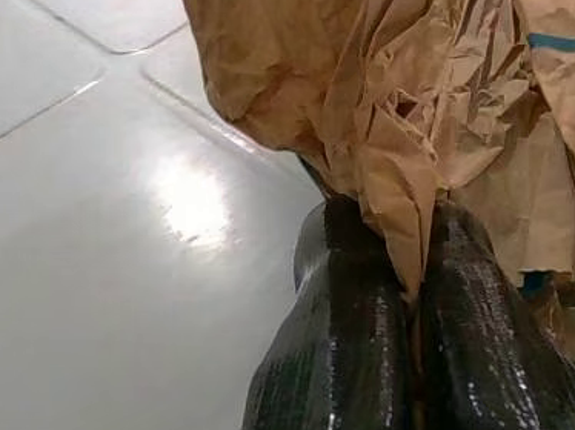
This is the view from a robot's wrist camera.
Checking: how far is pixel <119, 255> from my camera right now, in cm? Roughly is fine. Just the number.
12
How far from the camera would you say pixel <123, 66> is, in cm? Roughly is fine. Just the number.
18
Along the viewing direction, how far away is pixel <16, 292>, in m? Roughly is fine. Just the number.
0.12
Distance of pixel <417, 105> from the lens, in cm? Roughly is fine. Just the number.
9
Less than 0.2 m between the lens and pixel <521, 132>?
Yes.
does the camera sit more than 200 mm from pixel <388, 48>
No.
